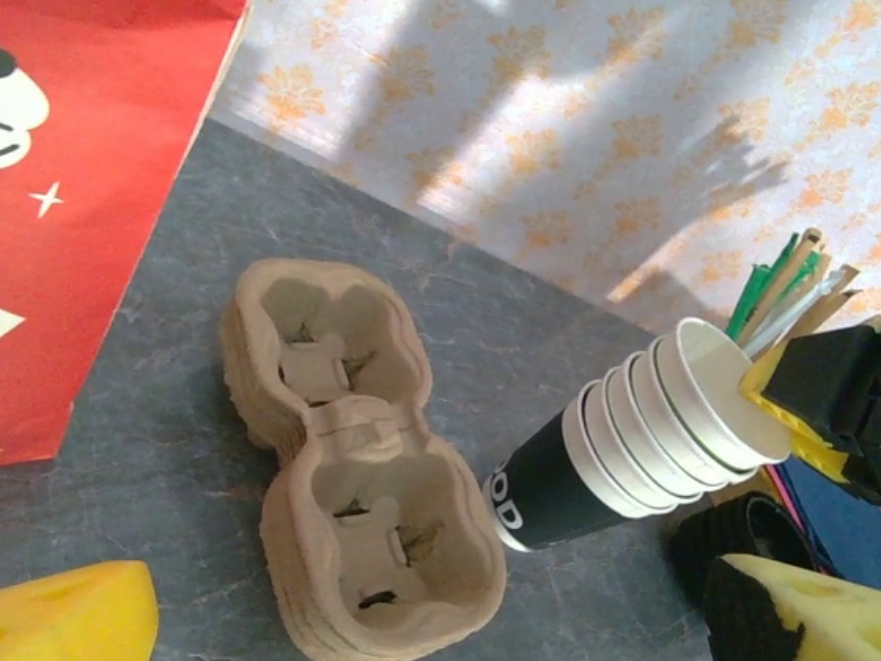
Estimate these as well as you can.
To slide the red paper bag seen at <68, 90> away from the centre of the photo, which side of it should I push, right or left? right
If you counted objects on each side of the photo's vertical midline, which side's count, right or left, would include the red paper bag seen at <68, 90>? left
